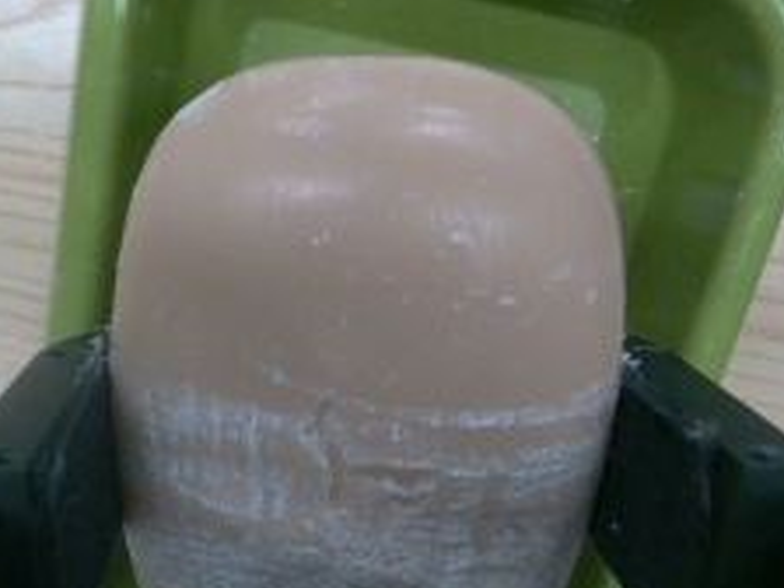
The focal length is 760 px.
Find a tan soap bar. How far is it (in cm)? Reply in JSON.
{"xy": [369, 292], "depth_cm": 6.9}
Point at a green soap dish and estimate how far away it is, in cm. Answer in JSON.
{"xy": [656, 33], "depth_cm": 10.8}
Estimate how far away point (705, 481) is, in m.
0.07
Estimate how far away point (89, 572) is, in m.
0.08
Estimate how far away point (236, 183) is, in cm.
7.0
